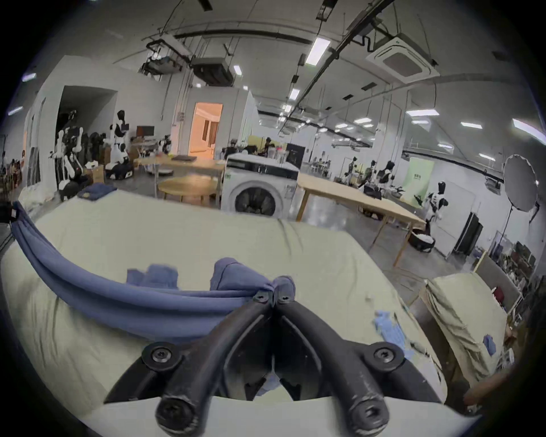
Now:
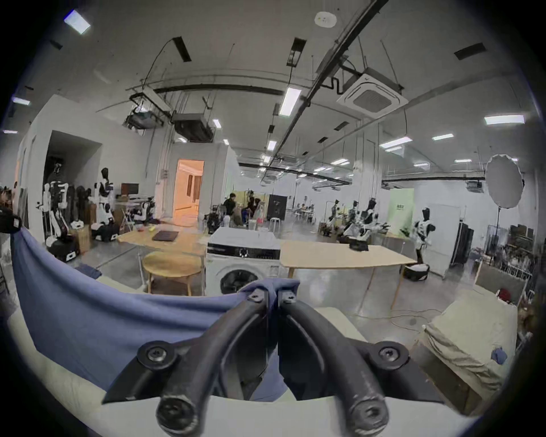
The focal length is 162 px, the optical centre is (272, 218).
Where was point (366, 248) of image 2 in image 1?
[379, 197]
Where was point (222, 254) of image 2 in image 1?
[241, 168]
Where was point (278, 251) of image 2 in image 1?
[296, 173]
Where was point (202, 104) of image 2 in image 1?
[223, 50]
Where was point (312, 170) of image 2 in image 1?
[333, 126]
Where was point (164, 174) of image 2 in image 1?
[181, 116]
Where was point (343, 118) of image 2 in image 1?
[371, 78]
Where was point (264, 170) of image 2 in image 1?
[283, 120]
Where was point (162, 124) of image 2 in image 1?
[180, 69]
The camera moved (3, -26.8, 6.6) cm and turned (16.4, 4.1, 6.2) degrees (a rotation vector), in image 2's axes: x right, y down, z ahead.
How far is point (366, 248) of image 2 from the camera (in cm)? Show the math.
Match in image 1: (379, 197)
Lens distortion: too large to triangulate
Estimated depth ≈ 182.7 cm
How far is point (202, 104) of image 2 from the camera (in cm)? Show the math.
Match in image 1: (223, 50)
Lens distortion: too large to triangulate
Estimated depth ≈ 557.4 cm
